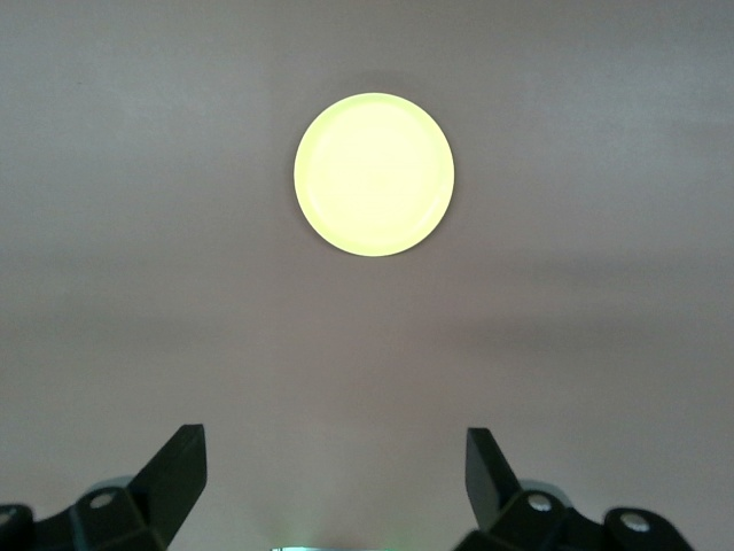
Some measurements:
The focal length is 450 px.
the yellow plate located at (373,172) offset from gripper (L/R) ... Right: 2 centimeters
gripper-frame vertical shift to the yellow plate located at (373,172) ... Up: 14 centimeters
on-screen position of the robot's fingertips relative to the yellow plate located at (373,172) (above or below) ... Below
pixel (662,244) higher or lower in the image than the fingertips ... Higher
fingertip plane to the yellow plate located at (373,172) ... 38 centimeters
